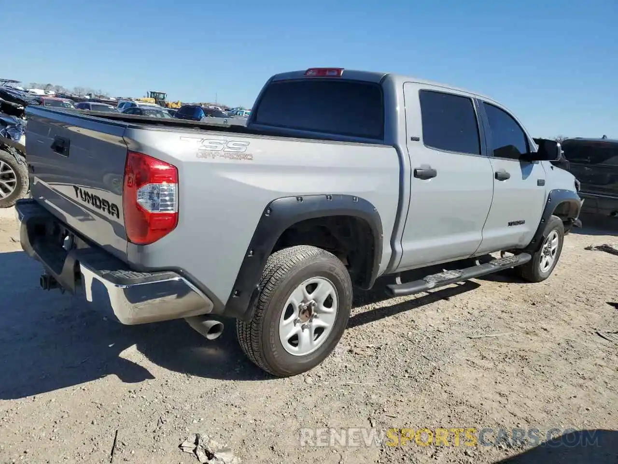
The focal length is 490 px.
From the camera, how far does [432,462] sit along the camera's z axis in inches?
97.7

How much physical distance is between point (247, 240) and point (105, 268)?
73cm

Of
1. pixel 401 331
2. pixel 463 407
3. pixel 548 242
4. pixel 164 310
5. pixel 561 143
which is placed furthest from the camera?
pixel 561 143

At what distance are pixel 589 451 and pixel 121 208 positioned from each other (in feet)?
9.23

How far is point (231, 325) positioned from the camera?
152 inches

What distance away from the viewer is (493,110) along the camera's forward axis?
4582 millimetres

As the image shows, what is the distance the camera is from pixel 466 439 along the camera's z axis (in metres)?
2.68

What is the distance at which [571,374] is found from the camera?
138 inches

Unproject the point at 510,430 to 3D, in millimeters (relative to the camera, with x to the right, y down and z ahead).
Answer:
(1159, 1140, 2791)

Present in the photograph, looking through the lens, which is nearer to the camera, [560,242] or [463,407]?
[463,407]

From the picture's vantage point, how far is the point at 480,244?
4.42 m

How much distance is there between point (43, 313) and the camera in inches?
147

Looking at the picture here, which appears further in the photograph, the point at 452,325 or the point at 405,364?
the point at 452,325

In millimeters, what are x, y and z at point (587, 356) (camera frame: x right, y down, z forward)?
(2195, 979, 3820)

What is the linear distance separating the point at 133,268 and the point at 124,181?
43 centimetres

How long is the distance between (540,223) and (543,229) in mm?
75

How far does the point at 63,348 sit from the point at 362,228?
7.16 feet

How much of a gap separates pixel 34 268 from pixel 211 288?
9.70ft

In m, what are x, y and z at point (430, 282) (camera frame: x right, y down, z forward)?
(0.97, 0.40, 3.85)

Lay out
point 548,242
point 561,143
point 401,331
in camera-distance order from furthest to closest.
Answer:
point 561,143 > point 548,242 > point 401,331

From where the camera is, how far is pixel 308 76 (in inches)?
165

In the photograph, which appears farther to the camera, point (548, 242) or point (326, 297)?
point (548, 242)

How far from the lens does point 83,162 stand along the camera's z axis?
2.69 meters
